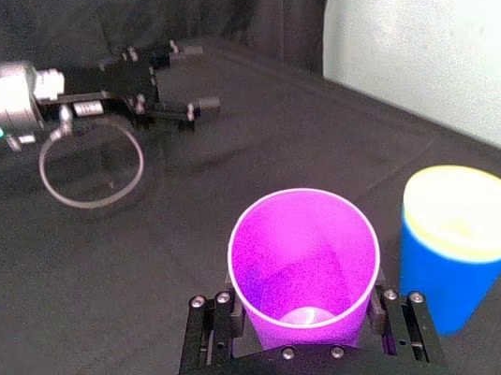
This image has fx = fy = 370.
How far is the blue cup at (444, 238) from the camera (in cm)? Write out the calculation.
Actual span ~ 6.0 cm
Edge pixels: (402, 208), (498, 276)
Span in the image = sqrt((498 - 402)**2 + (276 - 208)**2) = 118 px
Depth = focal length * actual span / span in the image = 370 * 6.0 / 118 = 18.8 cm
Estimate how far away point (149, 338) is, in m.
0.241
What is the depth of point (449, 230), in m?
0.184
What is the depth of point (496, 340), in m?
0.231
